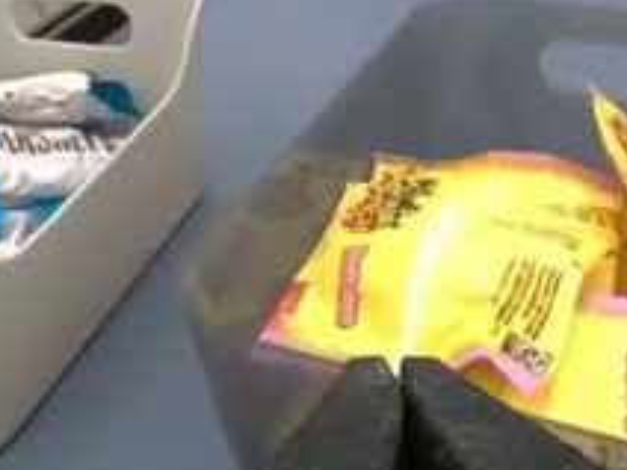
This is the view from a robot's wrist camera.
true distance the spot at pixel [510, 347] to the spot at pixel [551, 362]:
1.0 cm
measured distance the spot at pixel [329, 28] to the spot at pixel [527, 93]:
20.7 cm
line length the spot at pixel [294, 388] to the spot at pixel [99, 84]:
21.3 cm
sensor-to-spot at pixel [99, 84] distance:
37.4 cm
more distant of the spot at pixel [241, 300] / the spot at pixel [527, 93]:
the spot at pixel [527, 93]
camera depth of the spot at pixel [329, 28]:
51.6 cm
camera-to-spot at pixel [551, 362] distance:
22.2 cm
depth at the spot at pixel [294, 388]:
19.8 cm
